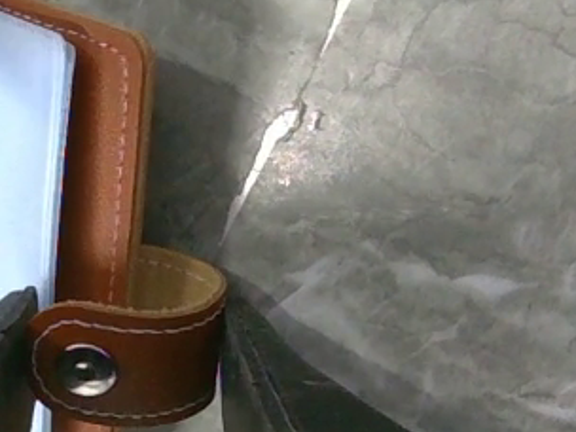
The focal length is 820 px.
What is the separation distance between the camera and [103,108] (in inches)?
5.08

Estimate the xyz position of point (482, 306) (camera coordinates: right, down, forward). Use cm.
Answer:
(2.9, 1.4, 13.1)

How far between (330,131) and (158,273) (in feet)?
0.14

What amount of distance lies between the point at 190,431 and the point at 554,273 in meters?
0.08

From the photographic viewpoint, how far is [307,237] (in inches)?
5.60

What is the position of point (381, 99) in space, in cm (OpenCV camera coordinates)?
(1.4, -1.8, 13.0)

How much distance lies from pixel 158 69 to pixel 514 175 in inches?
2.55

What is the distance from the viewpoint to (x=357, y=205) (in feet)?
0.45

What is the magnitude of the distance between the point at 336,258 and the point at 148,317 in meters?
0.03

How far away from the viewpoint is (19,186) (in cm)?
14.4

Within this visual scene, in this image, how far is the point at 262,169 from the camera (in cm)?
14.3

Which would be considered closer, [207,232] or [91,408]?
[91,408]

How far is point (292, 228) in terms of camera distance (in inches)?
5.64

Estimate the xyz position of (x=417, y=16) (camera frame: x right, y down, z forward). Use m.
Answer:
(0.018, -0.029, 0.124)

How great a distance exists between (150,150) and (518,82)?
0.07 meters

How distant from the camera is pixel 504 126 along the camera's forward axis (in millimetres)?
122

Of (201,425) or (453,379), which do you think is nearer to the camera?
(453,379)

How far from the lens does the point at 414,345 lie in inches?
5.42

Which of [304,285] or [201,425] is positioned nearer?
[304,285]

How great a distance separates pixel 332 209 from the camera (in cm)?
13.9

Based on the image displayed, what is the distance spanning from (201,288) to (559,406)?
0.06 metres
